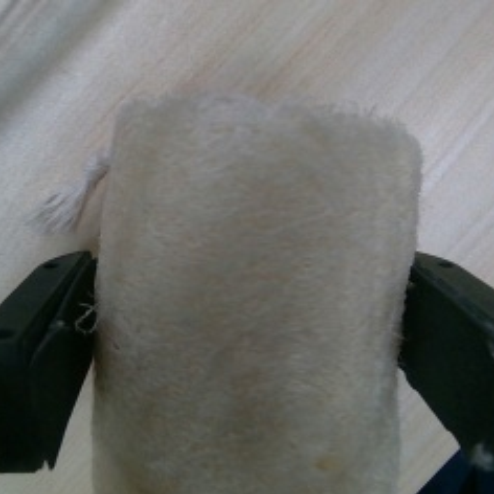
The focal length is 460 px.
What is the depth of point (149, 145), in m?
0.074
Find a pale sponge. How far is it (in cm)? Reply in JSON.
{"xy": [258, 212], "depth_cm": 7.1}
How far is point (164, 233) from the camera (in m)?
0.073
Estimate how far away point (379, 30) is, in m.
0.119
